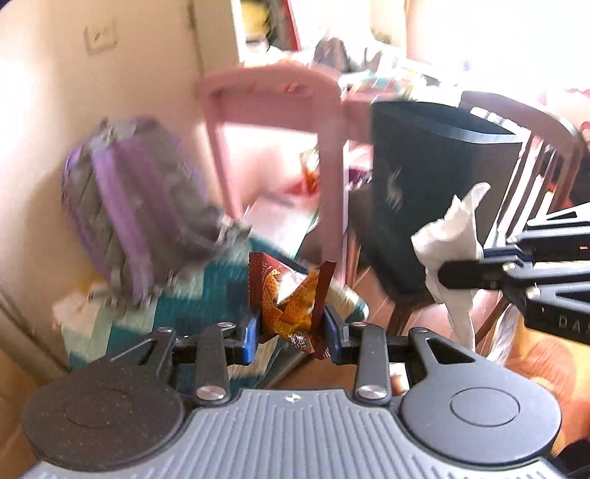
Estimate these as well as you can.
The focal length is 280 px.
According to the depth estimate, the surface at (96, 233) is 0.53 m from the camera.
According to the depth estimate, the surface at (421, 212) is 0.36 m from the camera.
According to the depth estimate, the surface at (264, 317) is 0.13 m from the camera.
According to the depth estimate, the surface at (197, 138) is 0.78 m from the camera.
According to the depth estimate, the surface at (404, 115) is 0.32 m from the camera.
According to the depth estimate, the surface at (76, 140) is 0.51 m from the camera.
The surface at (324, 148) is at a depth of 0.52 m.
